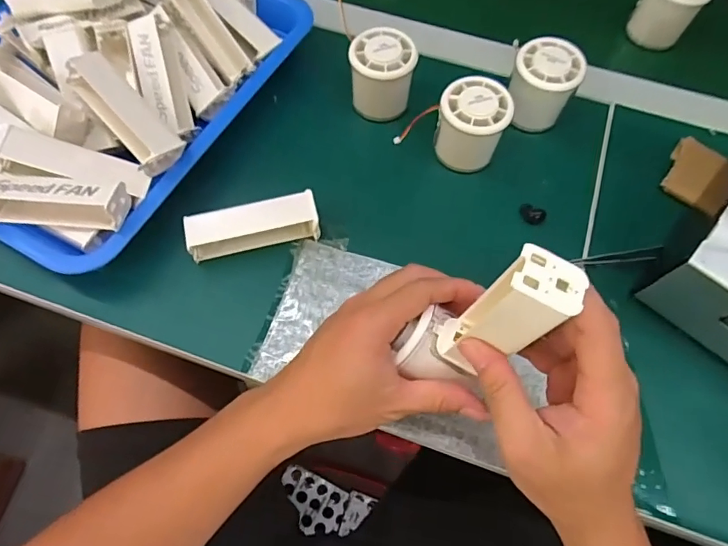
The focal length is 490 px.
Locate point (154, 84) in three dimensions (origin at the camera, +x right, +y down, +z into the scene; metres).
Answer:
(-0.174, -0.157, 0.407)

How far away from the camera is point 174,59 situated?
1.386 feet

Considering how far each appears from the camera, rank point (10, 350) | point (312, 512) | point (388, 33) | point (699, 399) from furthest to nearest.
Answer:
1. point (10, 350)
2. point (312, 512)
3. point (388, 33)
4. point (699, 399)

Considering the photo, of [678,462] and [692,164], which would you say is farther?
[692,164]

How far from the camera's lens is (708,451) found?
36.7cm

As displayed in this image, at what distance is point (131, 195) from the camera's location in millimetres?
383

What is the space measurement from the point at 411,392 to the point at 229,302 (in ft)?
0.584

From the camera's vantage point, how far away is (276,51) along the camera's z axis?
0.447 meters

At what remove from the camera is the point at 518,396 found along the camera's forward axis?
26.1 centimetres

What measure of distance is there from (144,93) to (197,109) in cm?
4.3

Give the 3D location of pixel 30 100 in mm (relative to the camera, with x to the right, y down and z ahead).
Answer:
(-261, -135, 382)

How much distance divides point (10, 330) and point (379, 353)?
1.204 m

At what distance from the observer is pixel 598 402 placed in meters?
0.233

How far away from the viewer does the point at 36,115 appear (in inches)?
15.10

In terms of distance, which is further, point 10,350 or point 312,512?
point 10,350

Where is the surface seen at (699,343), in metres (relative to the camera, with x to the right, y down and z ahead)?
(0.252, 0.053, 0.369)

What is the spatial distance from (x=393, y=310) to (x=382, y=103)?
0.234 m

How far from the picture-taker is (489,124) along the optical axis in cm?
38.6

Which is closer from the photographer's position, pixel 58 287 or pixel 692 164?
pixel 58 287

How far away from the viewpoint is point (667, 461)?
0.377m

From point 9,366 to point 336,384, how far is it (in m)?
1.205

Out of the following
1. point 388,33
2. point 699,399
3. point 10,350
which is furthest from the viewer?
point 10,350

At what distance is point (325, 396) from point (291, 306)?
10.6 cm
